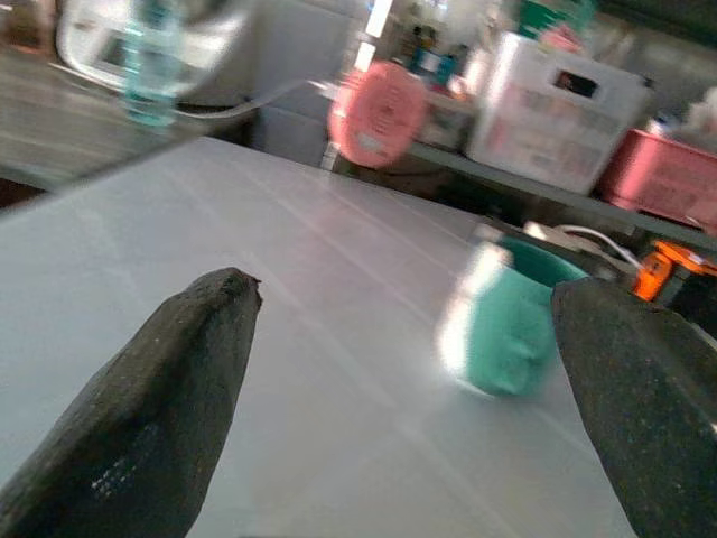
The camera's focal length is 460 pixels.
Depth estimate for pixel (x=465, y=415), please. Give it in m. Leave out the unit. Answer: 0.289
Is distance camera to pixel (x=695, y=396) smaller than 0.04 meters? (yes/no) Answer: No
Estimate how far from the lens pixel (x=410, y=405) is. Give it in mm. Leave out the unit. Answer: 280
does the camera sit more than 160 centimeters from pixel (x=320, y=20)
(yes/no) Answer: No
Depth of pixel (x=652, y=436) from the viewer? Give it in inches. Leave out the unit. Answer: 2.7
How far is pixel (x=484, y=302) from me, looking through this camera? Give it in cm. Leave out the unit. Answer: 29.1
